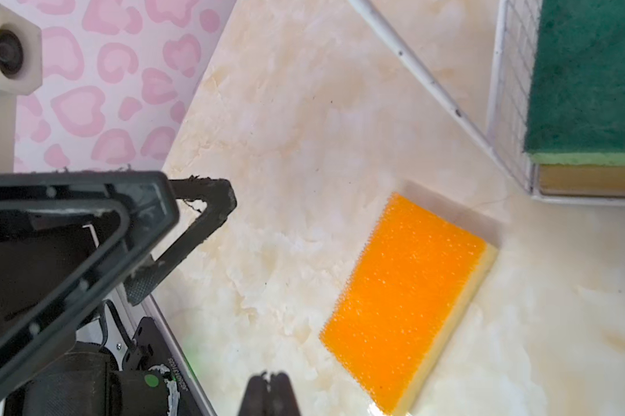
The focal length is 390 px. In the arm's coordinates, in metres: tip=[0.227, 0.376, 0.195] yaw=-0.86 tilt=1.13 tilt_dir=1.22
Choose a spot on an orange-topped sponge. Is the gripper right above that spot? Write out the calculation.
Orange-topped sponge: pixel (422, 267)
Spot straight below the gripper: (510, 381)
Error right in the picture ≈ -0.029 m
Error up in the picture ≈ 0.060 m
Picture right, in the arm's axes = (cos(yaw), sin(yaw)) = (cos(-0.86), sin(-0.86)) = (0.652, -0.758)
Picture up, in the arm's axes = (-sin(yaw), cos(yaw)) = (0.758, 0.652)
Move = error right · picture right + error up · picture up = -0.029 · (0.652, -0.758) + 0.060 · (0.758, 0.652) = (0.027, 0.061) m
Goal = tip + move = (0.227, 0.376) + (0.027, 0.061) = (0.254, 0.437) m
Length of the move = √(0.027² + 0.061²) = 0.067 m
Lined up (within 0.02 m)? 0.067 ≥ 0.02, so no
